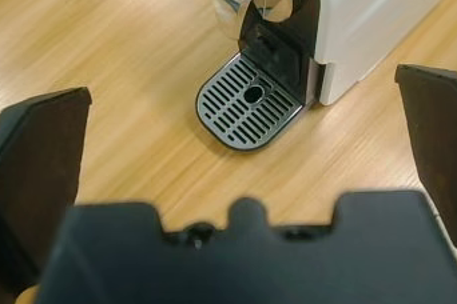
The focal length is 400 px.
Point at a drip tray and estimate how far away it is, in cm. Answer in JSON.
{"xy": [243, 107], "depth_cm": 36.1}
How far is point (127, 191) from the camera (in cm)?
36.9
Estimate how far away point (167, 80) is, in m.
0.407
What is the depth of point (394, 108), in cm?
37.2
